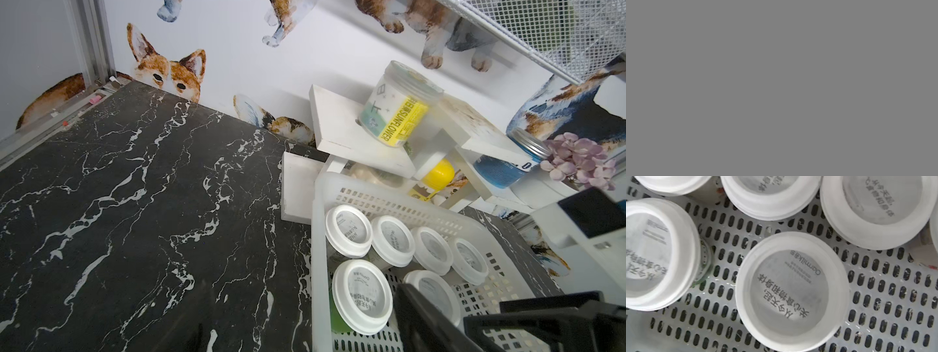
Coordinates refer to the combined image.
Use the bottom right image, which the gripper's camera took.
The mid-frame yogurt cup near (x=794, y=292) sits 15.1cm from the camera.
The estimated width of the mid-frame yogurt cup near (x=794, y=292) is 7.2cm.
